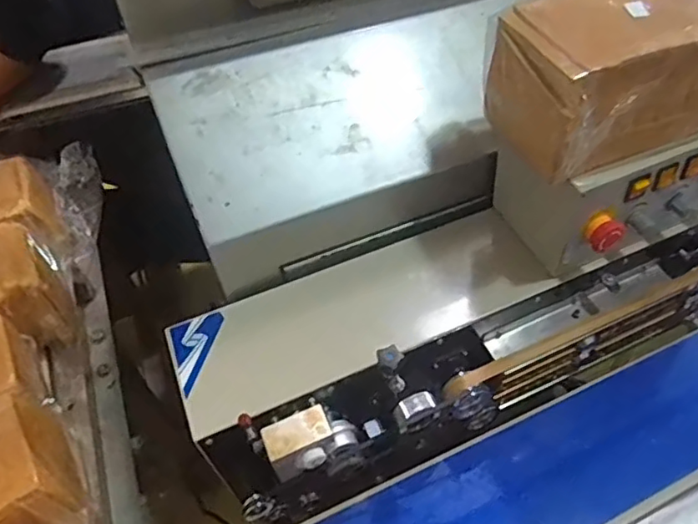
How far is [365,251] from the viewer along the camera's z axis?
0.719 metres

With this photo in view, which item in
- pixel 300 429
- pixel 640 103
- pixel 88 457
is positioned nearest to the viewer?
pixel 640 103

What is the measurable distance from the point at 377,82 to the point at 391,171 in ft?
0.348

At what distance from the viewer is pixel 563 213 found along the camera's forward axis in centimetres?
65.8

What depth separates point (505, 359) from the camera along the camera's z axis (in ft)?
2.062

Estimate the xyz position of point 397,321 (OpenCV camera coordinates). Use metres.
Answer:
(0.061, 0.073, 0.731)

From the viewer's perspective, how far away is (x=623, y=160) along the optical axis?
0.544 m

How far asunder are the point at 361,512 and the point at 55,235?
0.584 m

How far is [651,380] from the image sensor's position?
675 millimetres

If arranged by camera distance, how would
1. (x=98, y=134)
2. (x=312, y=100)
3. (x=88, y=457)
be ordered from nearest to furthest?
(x=312, y=100) → (x=88, y=457) → (x=98, y=134)

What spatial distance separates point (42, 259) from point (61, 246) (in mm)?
108

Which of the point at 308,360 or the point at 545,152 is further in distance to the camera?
the point at 308,360

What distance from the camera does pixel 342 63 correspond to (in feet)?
2.185

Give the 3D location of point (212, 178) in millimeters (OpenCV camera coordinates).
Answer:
(-134, -84, 620)

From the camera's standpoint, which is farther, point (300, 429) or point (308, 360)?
point (308, 360)

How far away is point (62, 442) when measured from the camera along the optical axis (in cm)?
69.5

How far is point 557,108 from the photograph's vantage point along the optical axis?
0.480 m

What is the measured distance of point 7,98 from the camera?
1.104m

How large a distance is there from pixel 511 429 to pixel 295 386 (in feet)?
0.946

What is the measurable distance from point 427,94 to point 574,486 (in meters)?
0.471

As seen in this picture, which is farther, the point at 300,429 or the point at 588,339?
the point at 588,339

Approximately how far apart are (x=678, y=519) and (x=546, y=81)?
0.450 metres

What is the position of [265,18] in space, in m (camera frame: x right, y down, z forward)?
(-0.107, -0.325, 0.818)
